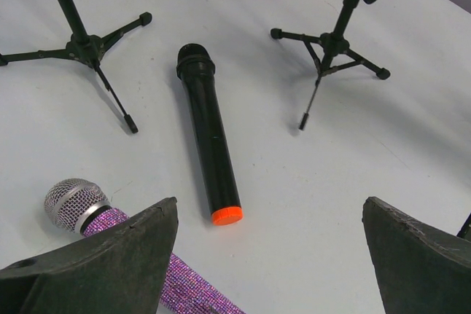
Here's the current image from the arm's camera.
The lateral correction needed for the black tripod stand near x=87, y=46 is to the left.
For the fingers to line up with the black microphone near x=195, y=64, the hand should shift 9.7 cm to the left.
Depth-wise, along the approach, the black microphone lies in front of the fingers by 26.8 cm.
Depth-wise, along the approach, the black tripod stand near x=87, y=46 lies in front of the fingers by 27.5 cm.
